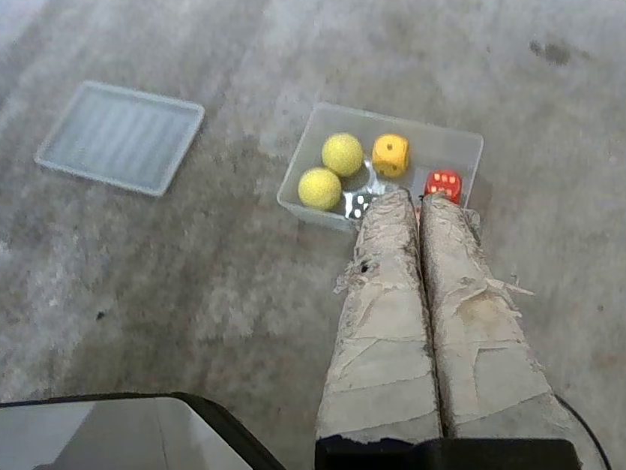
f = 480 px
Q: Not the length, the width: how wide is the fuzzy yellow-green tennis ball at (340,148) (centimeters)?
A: ~6.6 cm
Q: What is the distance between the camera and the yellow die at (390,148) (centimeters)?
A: ~72.8 cm
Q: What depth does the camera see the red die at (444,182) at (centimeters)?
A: ~69.9 cm
